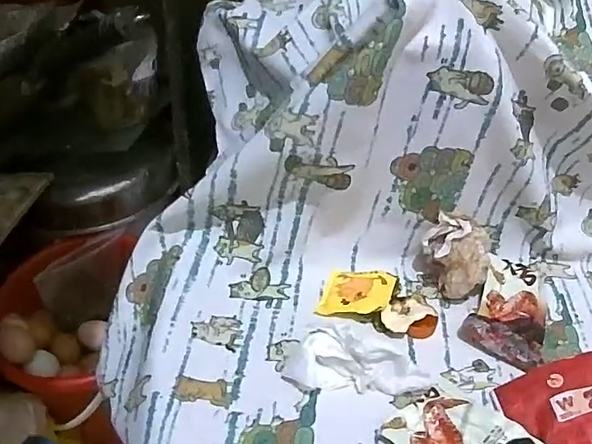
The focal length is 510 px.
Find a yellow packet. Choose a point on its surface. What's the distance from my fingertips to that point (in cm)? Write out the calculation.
Where the fingertips would meet: pixel (279, 425), depth ≈ 13.1 cm
Yellow packet: pixel (351, 291), depth ≈ 41.2 cm
Ahead = object depth - fingertip depth = 41.2 - 13.1 = 28.1 cm
Right of the fingertips ≈ 5.8 cm
Down from the fingertips ≈ -3.7 cm
Total distance = √(ahead² + right² + down²) = √(28.1² + 5.8² + (-3.7)²) = 28.9 cm
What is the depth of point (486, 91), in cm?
33.6
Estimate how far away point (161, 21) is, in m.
0.516
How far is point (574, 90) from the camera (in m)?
0.328
